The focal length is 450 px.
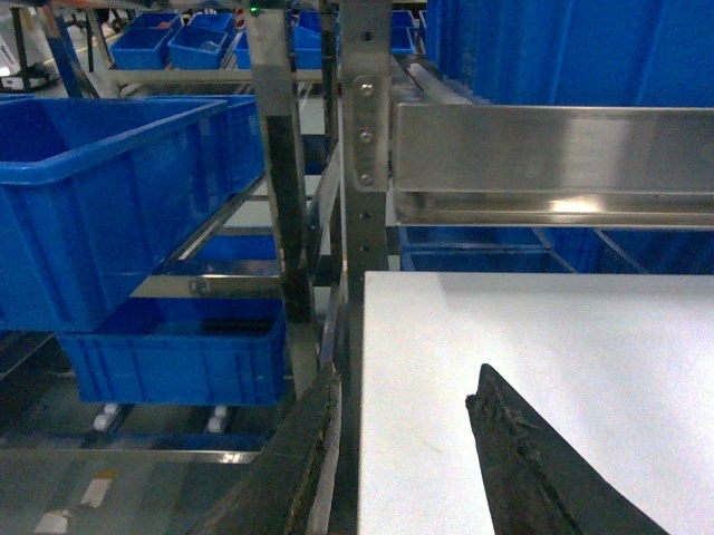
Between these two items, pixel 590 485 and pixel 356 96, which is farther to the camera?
pixel 356 96

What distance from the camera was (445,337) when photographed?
1.341 feet

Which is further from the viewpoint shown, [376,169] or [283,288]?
[283,288]

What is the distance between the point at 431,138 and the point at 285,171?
0.657ft

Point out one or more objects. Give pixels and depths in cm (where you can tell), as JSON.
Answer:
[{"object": "white table", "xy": [536, 323], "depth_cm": 42.3}, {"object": "steel beam", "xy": [547, 144]}]

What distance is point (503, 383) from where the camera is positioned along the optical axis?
9.1 cm

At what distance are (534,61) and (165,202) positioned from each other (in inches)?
18.56

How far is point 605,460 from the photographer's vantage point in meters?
0.313

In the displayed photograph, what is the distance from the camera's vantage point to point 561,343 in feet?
1.321

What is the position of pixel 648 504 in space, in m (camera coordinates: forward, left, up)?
(0.290, -0.182, -0.147)

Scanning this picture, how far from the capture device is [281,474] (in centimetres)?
6.8

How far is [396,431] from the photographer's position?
0.331 metres

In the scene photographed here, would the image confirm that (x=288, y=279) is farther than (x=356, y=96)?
Yes

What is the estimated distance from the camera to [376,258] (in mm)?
598

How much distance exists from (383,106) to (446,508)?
0.377m

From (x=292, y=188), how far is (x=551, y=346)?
0.317 metres

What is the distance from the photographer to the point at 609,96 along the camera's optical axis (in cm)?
35.6

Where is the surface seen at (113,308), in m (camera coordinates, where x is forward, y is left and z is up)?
(0.471, 0.267, -0.032)
